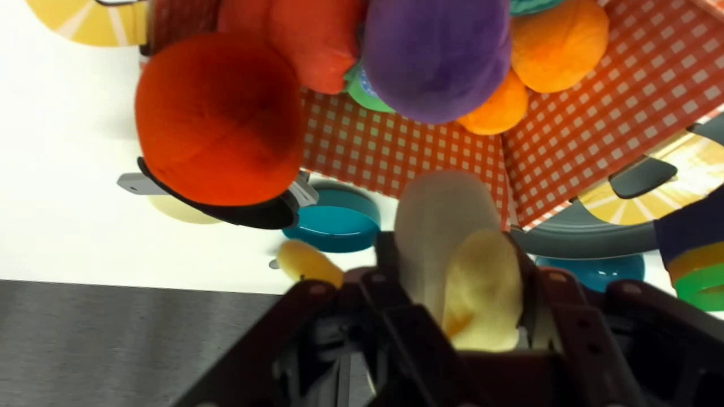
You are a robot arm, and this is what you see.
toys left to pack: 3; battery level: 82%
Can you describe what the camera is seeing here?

A dark gripper reaches in from the bottom of the view, with a pale, blurry object at its fingers. Beyond it is a white surface with colourful plush toys, some of them in a container lined with red and white checked fabric. A round red-orange plush sits in a small dark pan to the left, and a grey floor or surface shows at the lower left.

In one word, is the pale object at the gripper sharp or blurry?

Blurry

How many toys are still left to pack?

There are 3 toys left to pack.

Find the distance between the point at (x=587, y=237) and the camera. In mm, please.

490mm.

Along the viewing direction, how far away is the purple plush toy at (x=435, y=57), in mm?

176mm.

